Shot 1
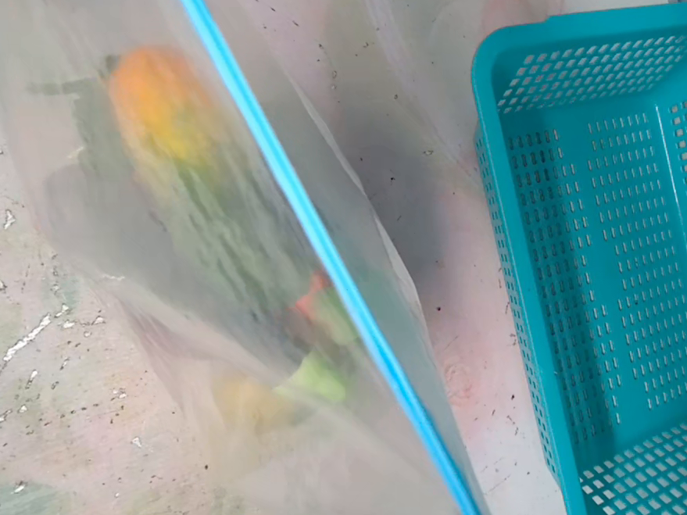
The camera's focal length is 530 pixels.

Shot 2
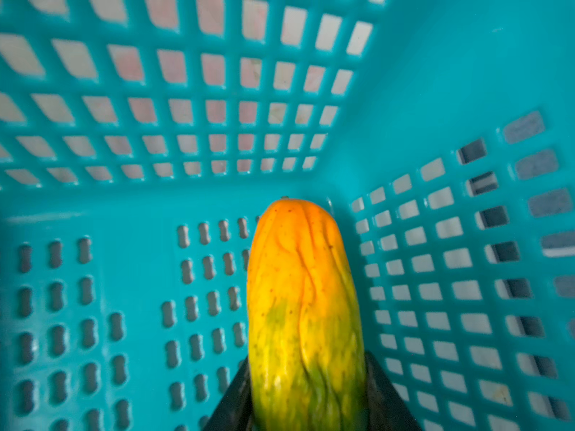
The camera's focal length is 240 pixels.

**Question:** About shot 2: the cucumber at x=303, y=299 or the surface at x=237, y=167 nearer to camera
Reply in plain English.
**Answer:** the cucumber at x=303, y=299

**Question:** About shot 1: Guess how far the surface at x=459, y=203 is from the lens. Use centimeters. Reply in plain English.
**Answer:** Around 42.2 centimetres.

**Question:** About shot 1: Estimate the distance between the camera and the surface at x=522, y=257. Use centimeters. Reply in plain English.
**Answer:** 31.6 centimetres or so.

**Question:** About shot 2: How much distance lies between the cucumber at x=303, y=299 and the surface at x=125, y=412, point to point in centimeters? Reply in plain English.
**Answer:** Just about 8.2 centimetres.

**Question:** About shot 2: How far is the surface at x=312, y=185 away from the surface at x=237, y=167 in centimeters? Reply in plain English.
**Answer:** I get 4.1 centimetres.

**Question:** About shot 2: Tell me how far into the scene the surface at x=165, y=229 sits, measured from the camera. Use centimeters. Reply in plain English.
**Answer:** Somewhere near 11.2 centimetres.

